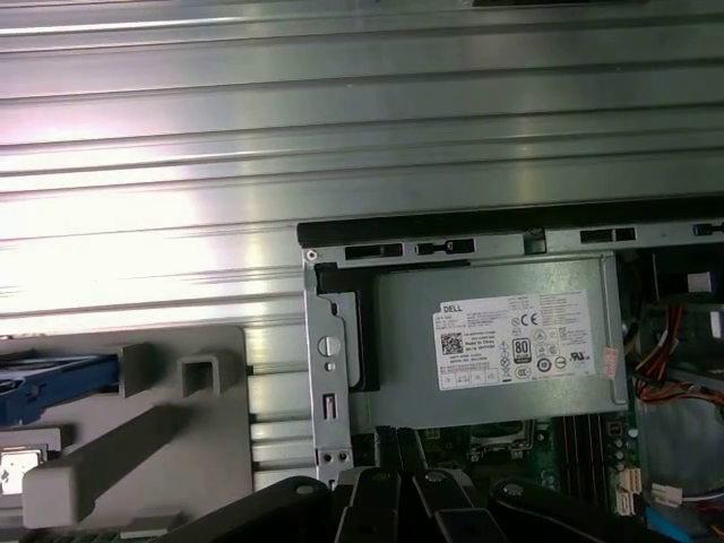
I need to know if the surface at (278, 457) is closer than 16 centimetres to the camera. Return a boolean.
False
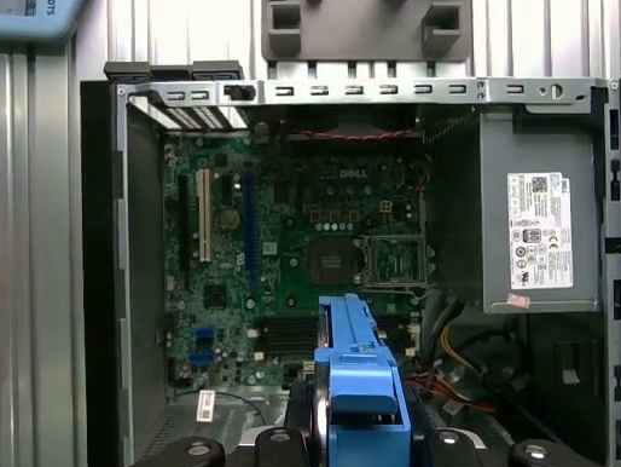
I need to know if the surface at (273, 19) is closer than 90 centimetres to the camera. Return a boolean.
True
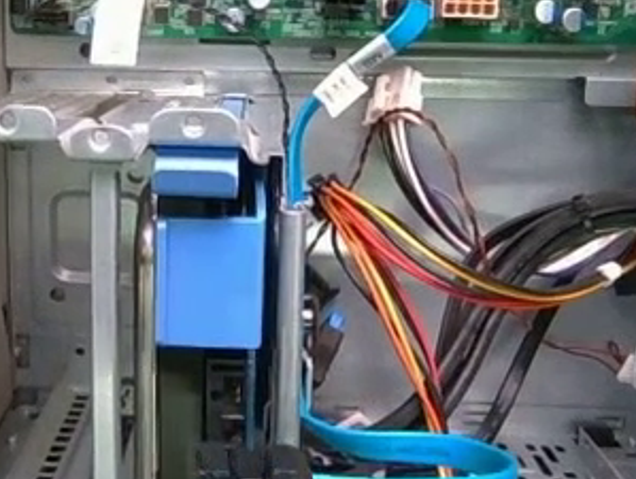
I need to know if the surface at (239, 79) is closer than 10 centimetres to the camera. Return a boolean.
False
